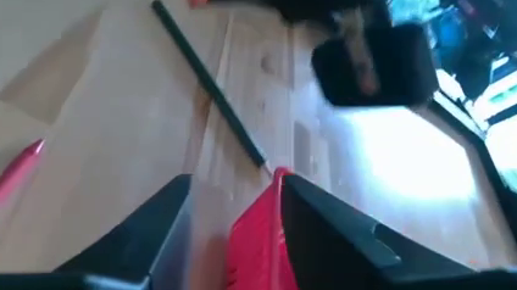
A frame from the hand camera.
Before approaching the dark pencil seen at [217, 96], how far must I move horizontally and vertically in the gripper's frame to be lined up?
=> 0.002 m left, 0.035 m down
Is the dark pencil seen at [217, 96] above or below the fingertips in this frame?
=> above
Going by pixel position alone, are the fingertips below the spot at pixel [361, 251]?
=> no
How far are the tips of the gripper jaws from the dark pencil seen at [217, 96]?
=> 0.207 m
